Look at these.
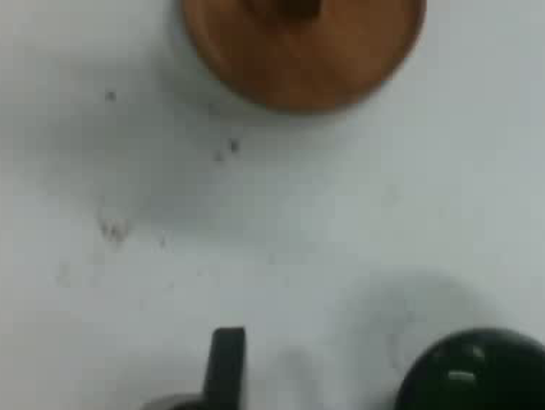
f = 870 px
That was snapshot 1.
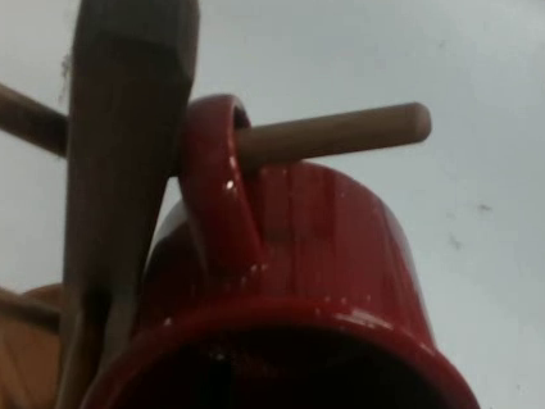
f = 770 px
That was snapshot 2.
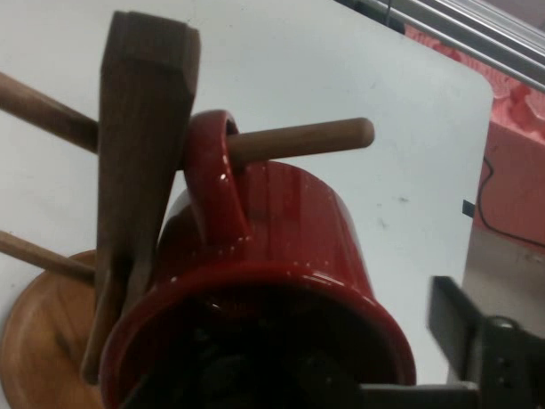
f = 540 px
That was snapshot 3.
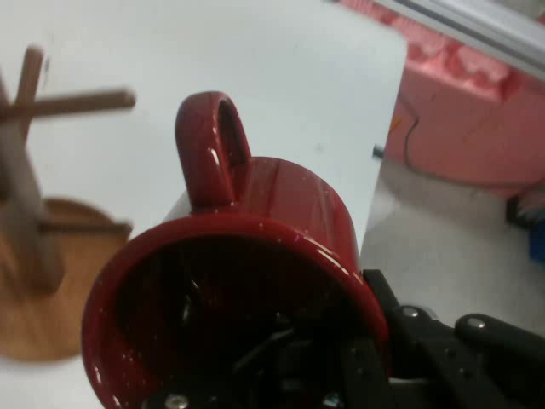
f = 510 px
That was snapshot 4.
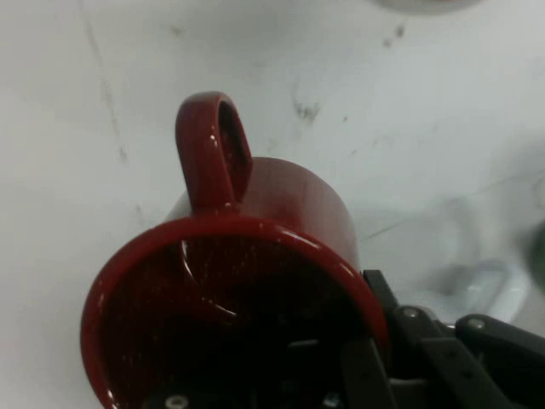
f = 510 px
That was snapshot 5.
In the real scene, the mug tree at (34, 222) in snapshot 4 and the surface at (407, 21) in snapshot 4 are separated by 95.5cm, point to point.
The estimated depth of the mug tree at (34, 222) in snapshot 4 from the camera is 30.4cm.
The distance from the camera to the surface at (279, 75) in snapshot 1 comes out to 51.8cm.
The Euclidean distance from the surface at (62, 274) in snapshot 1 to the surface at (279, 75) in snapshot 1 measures 17.1cm.
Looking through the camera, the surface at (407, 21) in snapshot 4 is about 107.1cm away.
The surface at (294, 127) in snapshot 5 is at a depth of 38.6cm.
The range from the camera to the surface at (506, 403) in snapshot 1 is 45.3cm.
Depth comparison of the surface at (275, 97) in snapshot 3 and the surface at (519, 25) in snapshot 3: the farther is the surface at (519, 25) in snapshot 3.
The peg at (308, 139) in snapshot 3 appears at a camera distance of 14.7cm.
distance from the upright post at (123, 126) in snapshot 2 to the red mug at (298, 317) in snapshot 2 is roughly 5.2cm
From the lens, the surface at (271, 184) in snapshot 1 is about 51.1cm away.
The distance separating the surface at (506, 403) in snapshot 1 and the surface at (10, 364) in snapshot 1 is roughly 26.6cm.
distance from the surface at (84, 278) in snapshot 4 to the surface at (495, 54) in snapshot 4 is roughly 82.8cm
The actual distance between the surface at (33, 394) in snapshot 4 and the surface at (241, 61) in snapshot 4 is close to 41.9cm.
